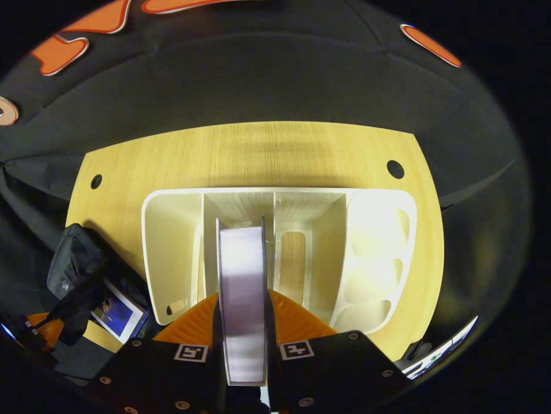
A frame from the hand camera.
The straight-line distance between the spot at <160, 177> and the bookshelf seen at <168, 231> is 22.6 cm.
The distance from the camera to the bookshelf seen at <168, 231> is 26.6 cm.
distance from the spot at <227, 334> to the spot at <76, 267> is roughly 44.3 cm
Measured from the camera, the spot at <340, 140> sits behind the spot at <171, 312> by 19.3 cm.
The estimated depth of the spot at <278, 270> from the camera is 35.9 cm.
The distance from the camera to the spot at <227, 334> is 11.0 cm.
